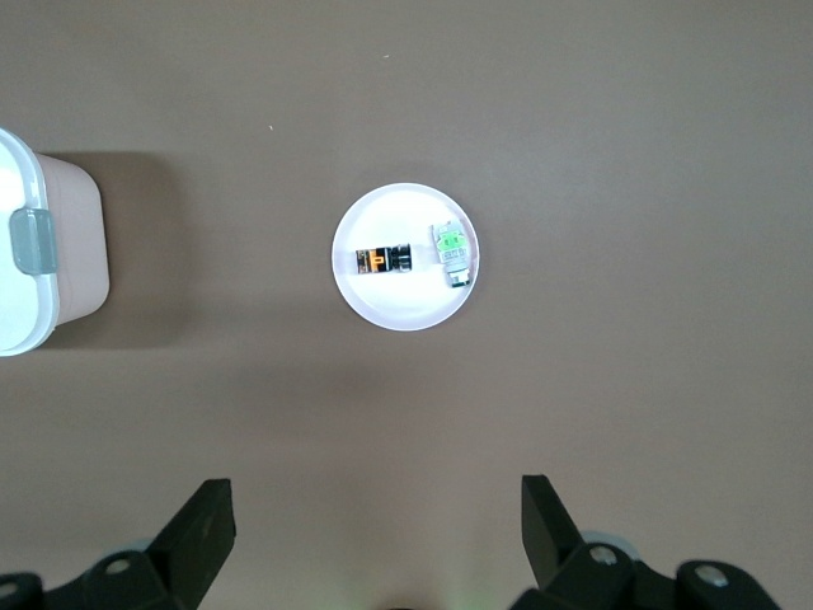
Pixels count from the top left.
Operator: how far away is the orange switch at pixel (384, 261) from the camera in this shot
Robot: Its depth is about 61.7 cm.
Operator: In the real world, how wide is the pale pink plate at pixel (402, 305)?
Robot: Maybe 18.4 cm.
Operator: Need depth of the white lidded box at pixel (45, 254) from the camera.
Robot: Its depth is about 49.3 cm.
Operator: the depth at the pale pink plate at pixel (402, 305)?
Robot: Roughly 63.7 cm.
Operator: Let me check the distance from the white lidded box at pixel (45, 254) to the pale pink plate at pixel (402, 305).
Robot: About 39.1 cm apart.
